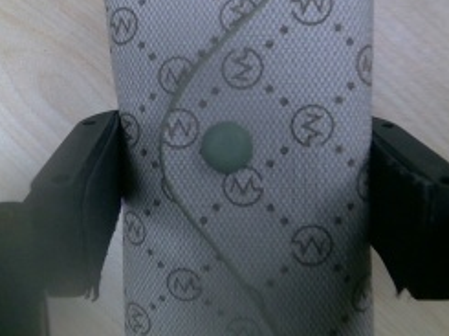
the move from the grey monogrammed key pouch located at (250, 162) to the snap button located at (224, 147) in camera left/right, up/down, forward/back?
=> Left: 0.5 centimetres; up: 0.3 centimetres; back: 0.1 centimetres
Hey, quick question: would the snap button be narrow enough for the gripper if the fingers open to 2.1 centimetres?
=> Yes
